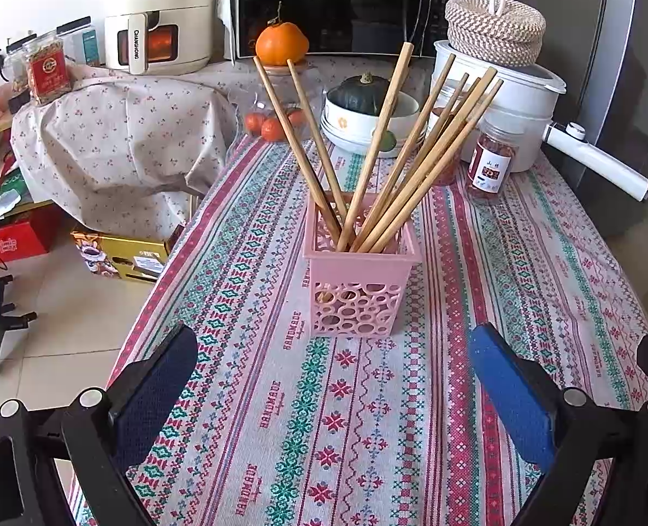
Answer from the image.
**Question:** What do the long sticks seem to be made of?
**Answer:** Wood or bamboo

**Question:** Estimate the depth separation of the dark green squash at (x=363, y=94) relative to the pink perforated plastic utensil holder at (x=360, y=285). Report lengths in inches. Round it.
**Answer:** 9 inches

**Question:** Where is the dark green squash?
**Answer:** The dark green squash is in a white bowl.

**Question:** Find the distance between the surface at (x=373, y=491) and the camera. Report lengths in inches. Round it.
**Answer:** 8 inches

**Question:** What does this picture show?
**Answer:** Two black gripper arms with blue pads reach over a table with a patterned cloth, where a pink holder of sticks stands in front of squashes, jars and kitchen appliances.

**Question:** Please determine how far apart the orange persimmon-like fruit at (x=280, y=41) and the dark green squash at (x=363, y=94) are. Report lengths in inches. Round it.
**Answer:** 6 inches

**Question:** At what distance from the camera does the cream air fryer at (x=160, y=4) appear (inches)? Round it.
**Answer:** 17 inches

